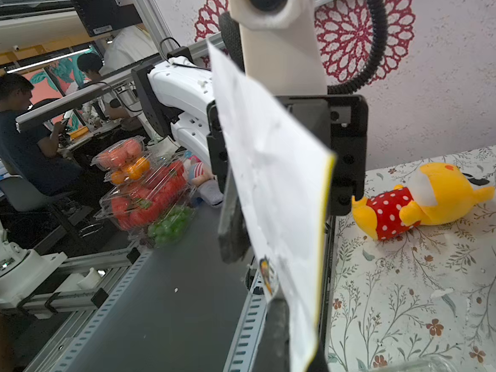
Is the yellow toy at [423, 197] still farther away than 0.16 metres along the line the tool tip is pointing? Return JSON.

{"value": true}

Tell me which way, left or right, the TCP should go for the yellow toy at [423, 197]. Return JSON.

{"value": "right"}

